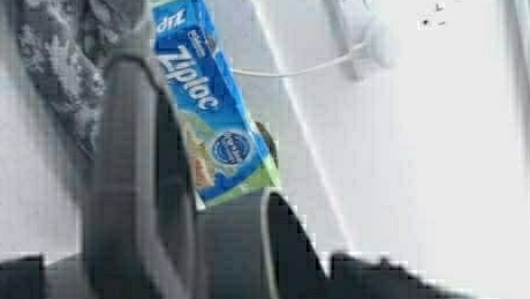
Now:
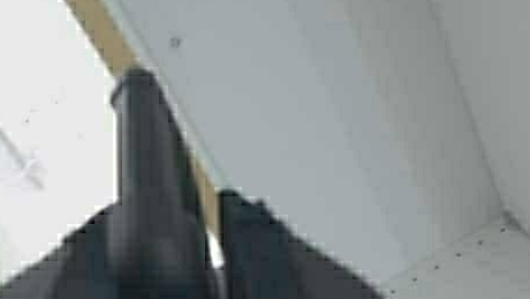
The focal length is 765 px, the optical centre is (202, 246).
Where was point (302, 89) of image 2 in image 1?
out of view
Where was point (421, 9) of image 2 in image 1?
out of view
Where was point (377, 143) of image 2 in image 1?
out of view
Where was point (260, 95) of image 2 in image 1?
out of view
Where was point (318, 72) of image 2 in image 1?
out of view
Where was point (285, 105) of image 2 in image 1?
out of view
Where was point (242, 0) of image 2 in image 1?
out of view
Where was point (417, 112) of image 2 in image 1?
out of view
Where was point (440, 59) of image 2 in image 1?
out of view
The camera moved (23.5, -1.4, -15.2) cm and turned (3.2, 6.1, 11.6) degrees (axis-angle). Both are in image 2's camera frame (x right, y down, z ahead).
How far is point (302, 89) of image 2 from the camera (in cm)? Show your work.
In image 1: out of view, so can't triangulate
Depth by eye: about 86.9 cm
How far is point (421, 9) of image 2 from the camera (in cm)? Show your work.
In image 1: out of view, so can't triangulate
Depth by eye: about 86.1 cm
